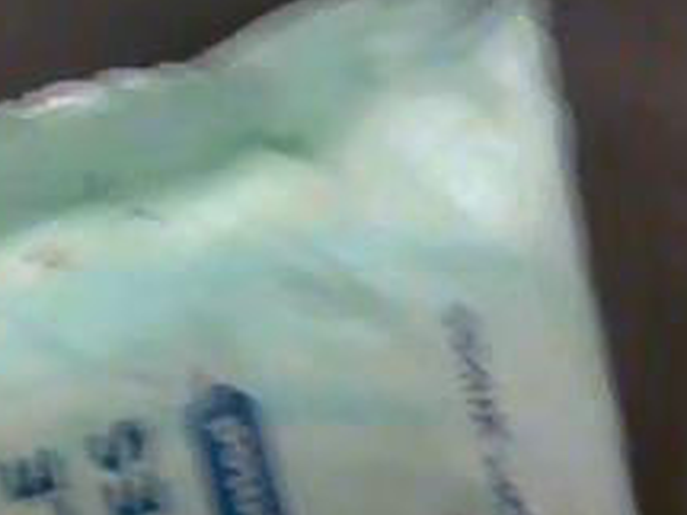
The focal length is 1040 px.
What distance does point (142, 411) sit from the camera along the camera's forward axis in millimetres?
72

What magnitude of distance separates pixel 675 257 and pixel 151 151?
4.6 centimetres

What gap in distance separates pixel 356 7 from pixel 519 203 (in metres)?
0.020

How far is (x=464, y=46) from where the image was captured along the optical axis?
0.082m

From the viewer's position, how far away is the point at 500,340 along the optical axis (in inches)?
3.16

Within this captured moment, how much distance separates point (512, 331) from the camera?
0.264 ft

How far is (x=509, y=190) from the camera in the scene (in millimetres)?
81

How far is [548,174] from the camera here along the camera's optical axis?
82mm

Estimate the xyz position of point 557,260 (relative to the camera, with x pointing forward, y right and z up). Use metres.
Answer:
(0.082, 0.016, 0.000)

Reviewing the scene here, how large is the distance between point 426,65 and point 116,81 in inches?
0.93

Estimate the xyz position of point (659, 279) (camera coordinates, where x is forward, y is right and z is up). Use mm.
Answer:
(93, 27, -2)

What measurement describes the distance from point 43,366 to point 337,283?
22 millimetres

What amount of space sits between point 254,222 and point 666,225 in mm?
38

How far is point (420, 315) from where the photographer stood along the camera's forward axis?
0.258 feet

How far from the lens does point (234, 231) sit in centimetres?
7.4

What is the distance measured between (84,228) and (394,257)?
0.075 feet

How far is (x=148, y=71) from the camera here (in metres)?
0.076

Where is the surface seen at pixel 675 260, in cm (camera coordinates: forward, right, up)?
(9.2, 2.8, 0.0)
